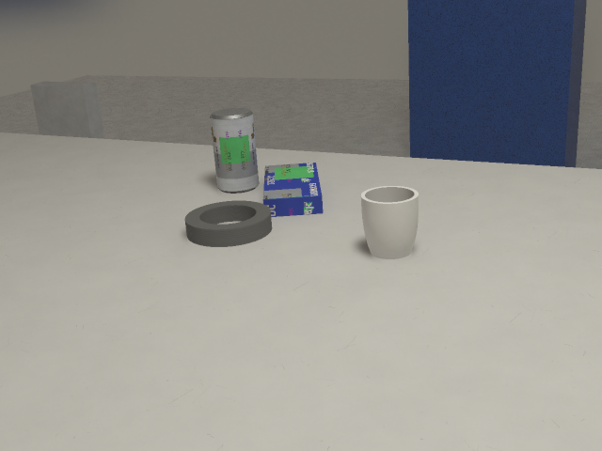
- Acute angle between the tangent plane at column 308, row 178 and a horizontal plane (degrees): 0
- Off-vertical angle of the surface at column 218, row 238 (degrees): 0
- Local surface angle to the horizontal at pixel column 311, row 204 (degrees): 90
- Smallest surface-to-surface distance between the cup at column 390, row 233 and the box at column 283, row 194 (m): 0.138
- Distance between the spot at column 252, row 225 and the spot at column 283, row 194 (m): 0.115
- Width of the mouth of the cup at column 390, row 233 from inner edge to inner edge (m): 0.058
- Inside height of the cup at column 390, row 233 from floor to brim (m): 0.065
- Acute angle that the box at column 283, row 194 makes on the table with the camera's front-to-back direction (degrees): 0
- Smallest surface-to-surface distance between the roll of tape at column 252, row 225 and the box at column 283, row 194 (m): 0.007
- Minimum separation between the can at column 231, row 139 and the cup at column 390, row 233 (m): 0.298
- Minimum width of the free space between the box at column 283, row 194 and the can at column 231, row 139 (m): 0.011
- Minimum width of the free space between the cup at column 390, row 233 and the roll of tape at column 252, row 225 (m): 0.141
